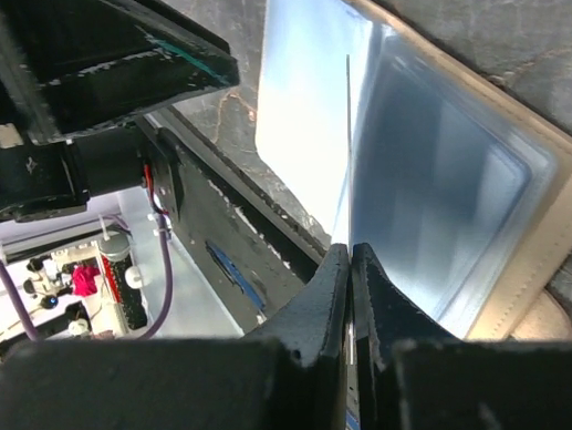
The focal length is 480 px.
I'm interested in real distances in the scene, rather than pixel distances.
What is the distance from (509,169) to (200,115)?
262 mm

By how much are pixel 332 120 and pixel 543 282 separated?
10.1 centimetres

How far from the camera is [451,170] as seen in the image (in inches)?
5.41

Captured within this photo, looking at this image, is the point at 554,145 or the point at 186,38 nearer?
the point at 554,145

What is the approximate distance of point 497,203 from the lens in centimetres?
12.5

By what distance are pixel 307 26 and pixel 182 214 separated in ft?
0.990

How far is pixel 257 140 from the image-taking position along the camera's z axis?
0.259 meters

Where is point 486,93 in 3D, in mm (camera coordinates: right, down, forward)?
(53, -32, 120)

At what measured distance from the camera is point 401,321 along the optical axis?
0.084 metres

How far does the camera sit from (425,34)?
136 millimetres

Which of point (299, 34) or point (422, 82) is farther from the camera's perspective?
point (299, 34)

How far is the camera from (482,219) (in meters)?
0.132

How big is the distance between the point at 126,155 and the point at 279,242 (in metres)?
0.251

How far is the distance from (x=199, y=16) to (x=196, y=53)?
9.8 centimetres

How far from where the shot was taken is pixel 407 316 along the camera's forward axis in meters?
0.087

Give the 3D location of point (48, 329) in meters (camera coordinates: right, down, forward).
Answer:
(-0.633, 0.308, 1.401)

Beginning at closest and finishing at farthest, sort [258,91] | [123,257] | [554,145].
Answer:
[554,145], [258,91], [123,257]

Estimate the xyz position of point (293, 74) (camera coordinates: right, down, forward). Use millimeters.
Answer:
(4, -60, 203)

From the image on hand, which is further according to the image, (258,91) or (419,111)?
(258,91)

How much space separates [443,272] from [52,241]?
0.816 metres

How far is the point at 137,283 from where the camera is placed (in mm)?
900

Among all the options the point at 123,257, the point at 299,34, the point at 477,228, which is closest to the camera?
the point at 477,228

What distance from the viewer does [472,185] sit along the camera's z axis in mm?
132
